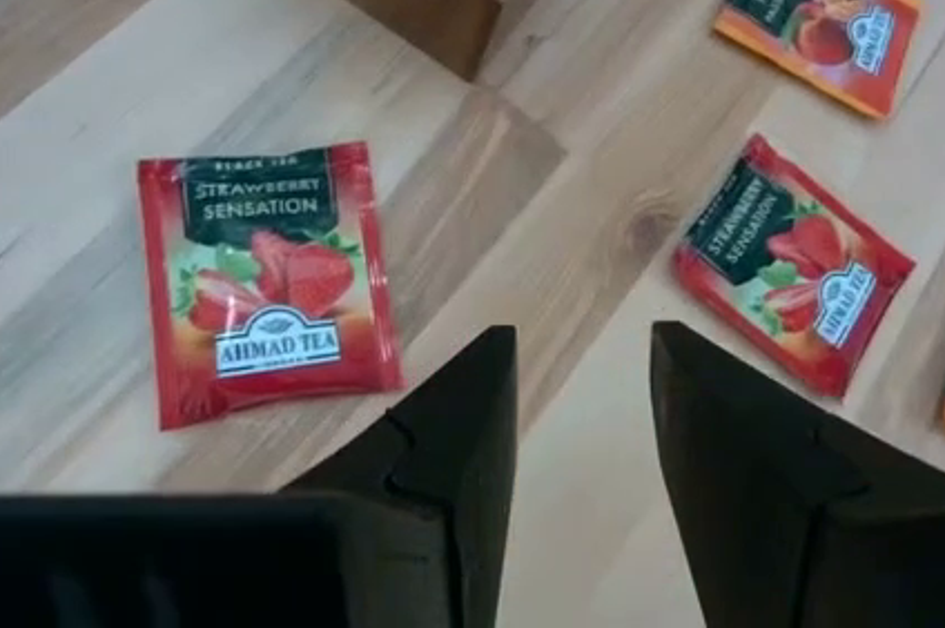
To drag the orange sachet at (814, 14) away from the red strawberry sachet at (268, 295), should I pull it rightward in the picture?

Yes.

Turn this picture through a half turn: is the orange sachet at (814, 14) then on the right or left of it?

Left.

